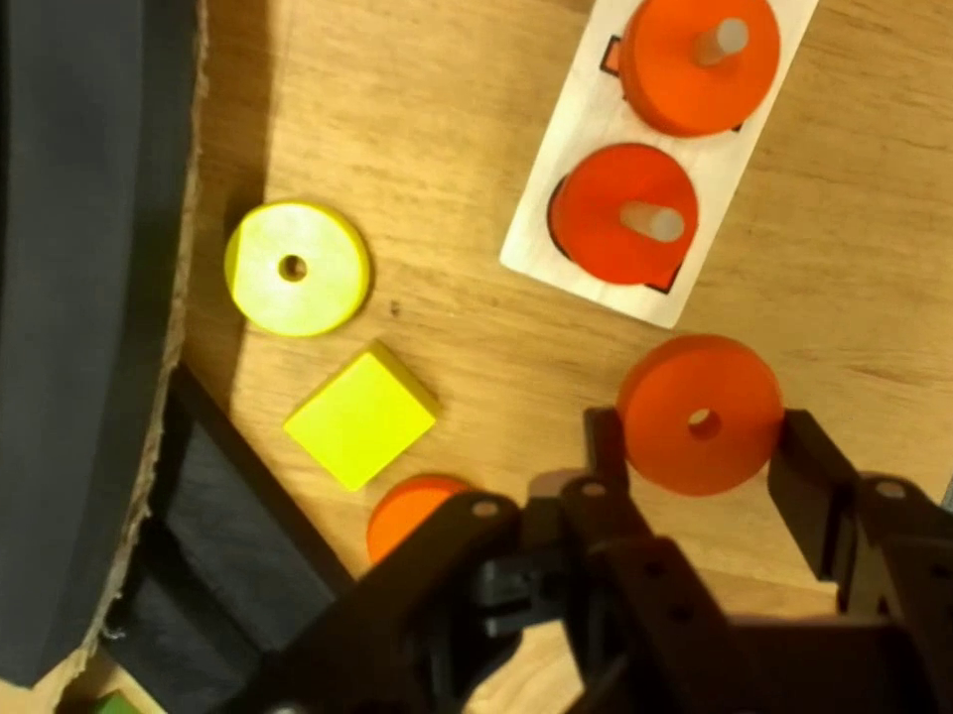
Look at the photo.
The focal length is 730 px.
Does the yellow block at (368, 415) stretch wider than 5 cm? (Y/N)
N
